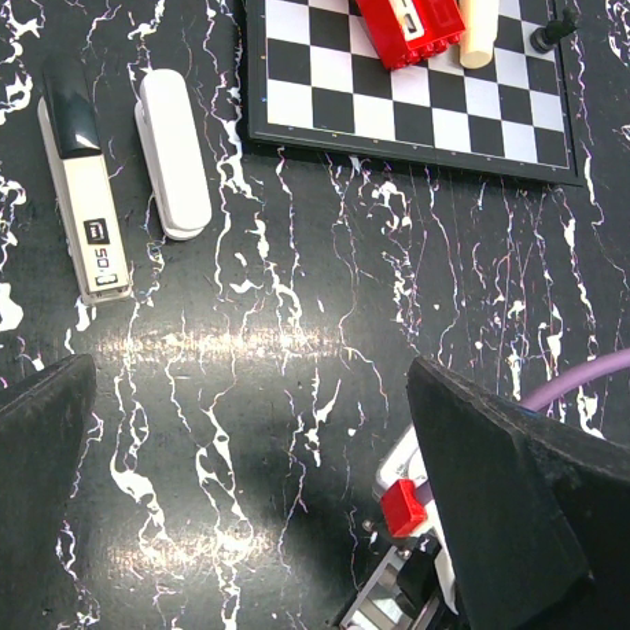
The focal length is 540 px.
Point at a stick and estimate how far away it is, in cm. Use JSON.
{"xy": [479, 14], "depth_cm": 44.3}
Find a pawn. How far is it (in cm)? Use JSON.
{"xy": [549, 35], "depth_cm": 48.0}
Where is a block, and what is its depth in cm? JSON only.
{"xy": [405, 14], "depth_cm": 44.6}
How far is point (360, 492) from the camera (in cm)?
38.8
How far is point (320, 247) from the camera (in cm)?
41.4
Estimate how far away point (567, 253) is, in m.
0.489
